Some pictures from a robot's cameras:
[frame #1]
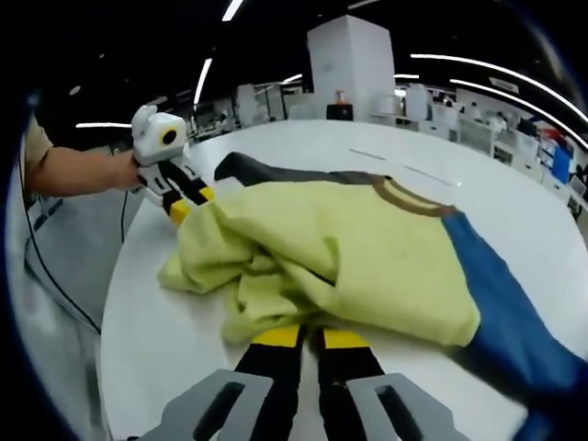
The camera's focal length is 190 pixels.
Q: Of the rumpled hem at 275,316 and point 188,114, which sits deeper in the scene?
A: Point 188,114 lies farther out.
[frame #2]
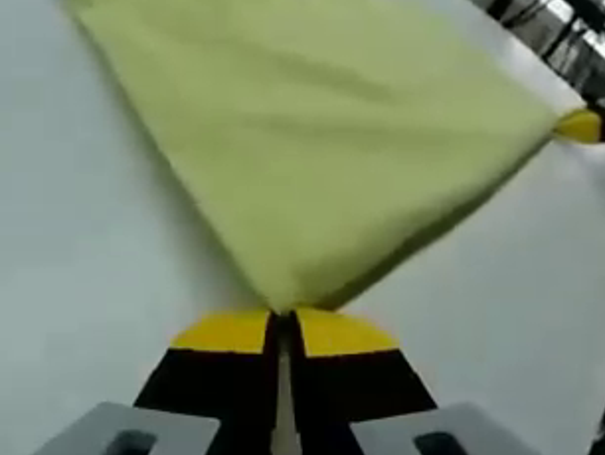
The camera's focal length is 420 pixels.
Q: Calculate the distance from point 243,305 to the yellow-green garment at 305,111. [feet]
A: It comes to 0.3 feet.
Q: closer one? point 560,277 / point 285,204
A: Point 285,204, by the look of it.
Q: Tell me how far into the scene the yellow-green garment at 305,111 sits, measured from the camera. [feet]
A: It's about 0.6 feet away.
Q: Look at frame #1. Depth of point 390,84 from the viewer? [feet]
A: The camera is 7.8 feet from point 390,84.
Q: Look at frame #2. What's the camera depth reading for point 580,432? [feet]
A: Close to 0.5 feet.
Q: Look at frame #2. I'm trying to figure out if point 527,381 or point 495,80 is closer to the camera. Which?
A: Point 527,381 is in front.
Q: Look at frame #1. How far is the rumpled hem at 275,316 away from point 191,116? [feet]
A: 20.9 feet
